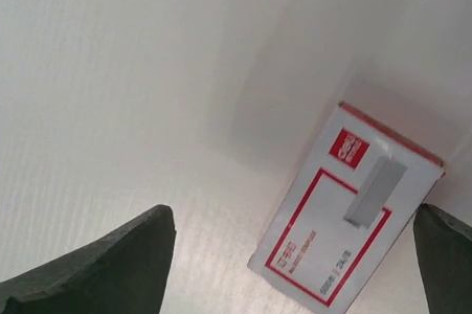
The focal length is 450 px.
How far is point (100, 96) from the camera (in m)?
0.18
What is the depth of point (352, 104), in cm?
14.9
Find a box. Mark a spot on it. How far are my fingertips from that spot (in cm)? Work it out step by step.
Where the fingertips would meet: pixel (293, 213), depth ≈ 14.9 cm
Box: pixel (367, 176), depth ≈ 14.4 cm
Forward = object depth - fingertip depth = 14.4 - 14.9 = -0.5 cm
Right of the fingertips ≈ 2.4 cm
Down from the fingertips ≈ -1.2 cm
Straight-line distance = √(forward² + right² + down²) = √((-0.5)² + 2.4² + (-1.2)²) = 2.7 cm
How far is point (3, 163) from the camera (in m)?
0.20
